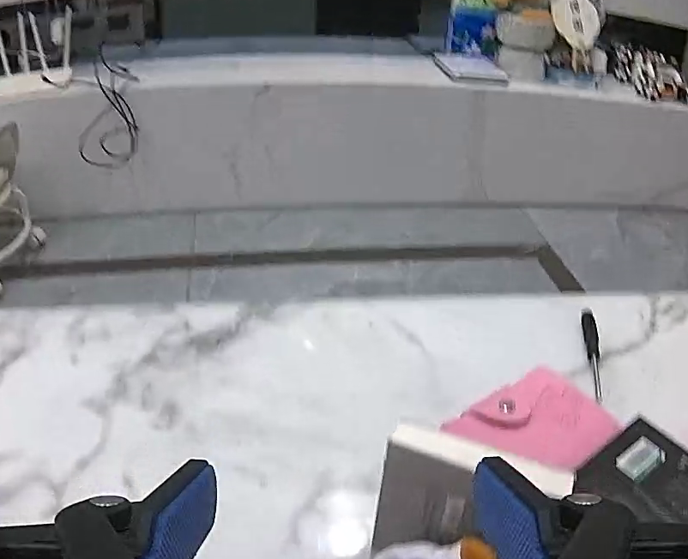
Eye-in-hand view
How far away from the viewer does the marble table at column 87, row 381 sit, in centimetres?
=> 38.5 cm
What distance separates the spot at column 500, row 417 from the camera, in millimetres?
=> 343 mm
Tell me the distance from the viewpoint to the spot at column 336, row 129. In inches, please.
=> 54.7 in
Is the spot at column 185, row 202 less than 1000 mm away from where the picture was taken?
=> Nope
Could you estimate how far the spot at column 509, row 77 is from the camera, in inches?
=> 57.5 in
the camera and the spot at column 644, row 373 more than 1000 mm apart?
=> Nope
